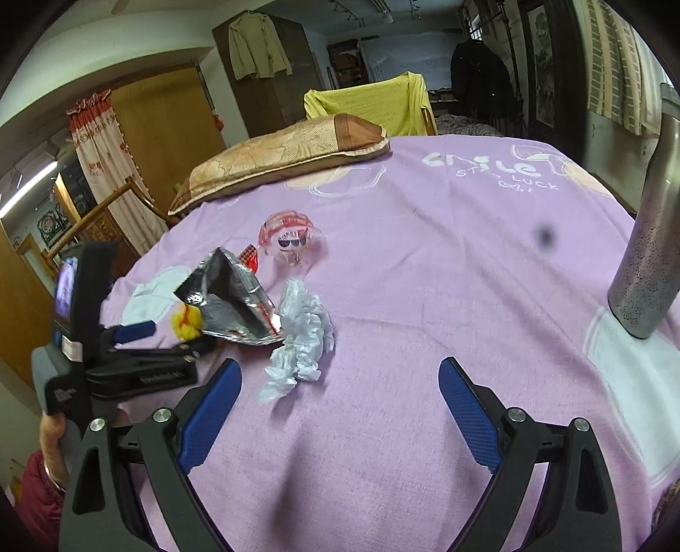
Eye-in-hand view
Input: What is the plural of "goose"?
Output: Geese
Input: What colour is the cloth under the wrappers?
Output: The cloth is light purple.
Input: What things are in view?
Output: There are crumpled wrappers and a plastic bag on a cloth, a metal bottle, a pillow, a draped chair, curtains, hanging clothes and a hand-held gripper.
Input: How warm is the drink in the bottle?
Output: I can't tell from the photo whether the bottle holds a drink or how warm it is.
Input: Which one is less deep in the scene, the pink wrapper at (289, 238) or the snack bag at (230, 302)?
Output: snack bag
